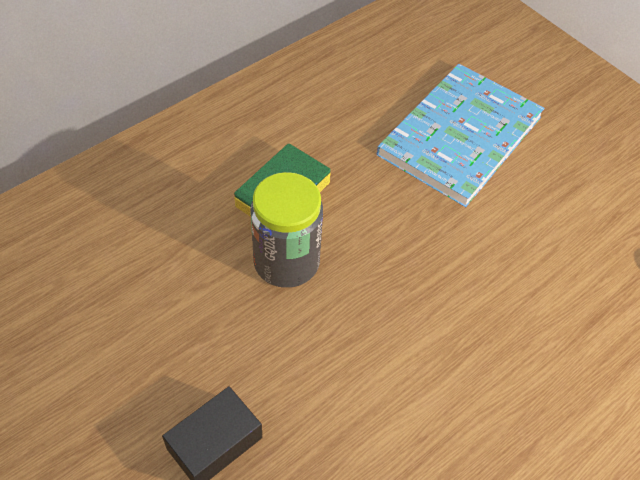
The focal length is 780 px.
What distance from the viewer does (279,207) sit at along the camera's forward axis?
79.6 centimetres

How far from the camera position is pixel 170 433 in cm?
74.2

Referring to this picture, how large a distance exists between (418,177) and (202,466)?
1.479ft

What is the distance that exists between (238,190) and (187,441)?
1.030 feet

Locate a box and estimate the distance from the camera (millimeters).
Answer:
[213,436], 742 millimeters

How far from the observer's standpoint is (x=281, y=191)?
808mm

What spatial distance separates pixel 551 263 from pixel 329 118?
0.342 m

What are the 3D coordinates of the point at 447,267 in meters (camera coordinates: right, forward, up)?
(0.148, 0.908, -0.032)

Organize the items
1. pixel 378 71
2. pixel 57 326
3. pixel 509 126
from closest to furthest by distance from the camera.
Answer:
pixel 57 326 → pixel 509 126 → pixel 378 71

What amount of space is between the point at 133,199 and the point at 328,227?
23.9 cm

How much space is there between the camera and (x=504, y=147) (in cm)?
99.5

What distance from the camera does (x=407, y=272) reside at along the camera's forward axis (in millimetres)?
902

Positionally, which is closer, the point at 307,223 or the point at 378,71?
the point at 307,223

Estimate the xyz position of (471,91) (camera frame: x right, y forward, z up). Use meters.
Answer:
(0.203, 1.050, 0.199)

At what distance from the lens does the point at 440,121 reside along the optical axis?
3.334ft

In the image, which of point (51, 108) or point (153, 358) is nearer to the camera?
point (153, 358)

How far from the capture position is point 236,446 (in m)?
0.745

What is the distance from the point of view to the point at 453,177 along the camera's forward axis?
963 millimetres
